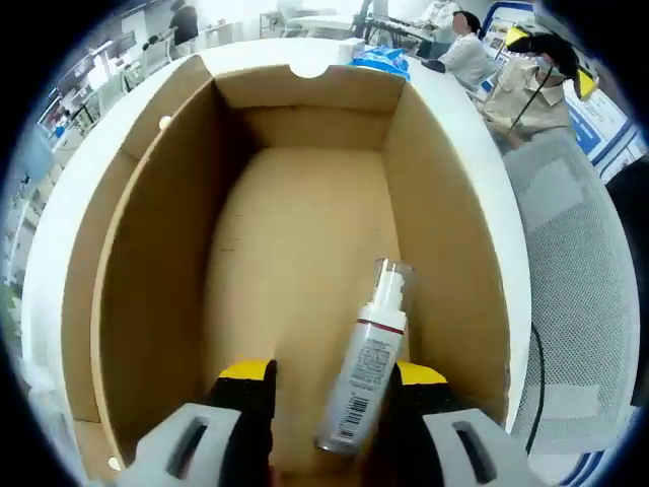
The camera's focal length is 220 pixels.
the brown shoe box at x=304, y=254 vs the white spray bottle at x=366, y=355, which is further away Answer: The brown shoe box
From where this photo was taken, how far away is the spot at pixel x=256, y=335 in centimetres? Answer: 13.0 cm
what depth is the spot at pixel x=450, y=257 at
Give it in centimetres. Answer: 9.4 cm
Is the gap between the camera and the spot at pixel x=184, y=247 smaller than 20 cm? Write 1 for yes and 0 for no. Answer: 1
